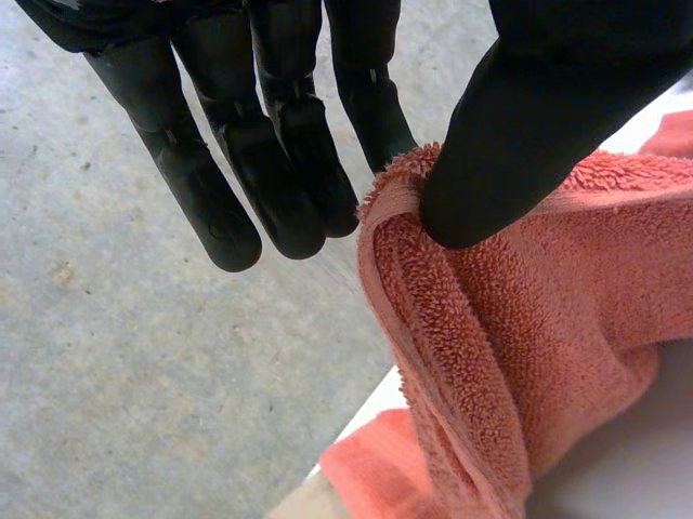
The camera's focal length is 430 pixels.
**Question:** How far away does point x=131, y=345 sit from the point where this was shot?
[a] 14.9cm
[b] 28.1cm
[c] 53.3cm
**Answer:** [c] 53.3cm

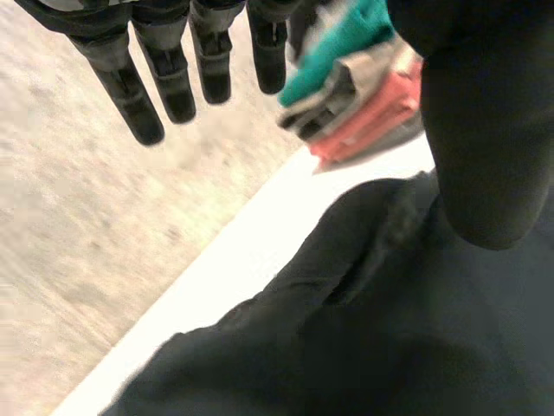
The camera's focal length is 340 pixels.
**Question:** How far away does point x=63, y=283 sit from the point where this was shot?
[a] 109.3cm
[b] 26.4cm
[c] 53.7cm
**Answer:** [c] 53.7cm

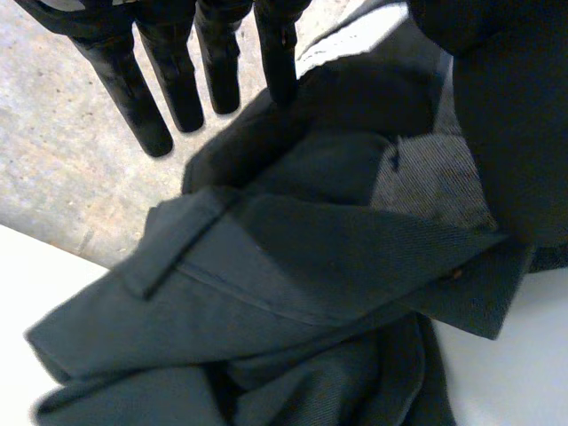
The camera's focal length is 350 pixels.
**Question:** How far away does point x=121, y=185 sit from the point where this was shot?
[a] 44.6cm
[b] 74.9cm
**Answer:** [a] 44.6cm

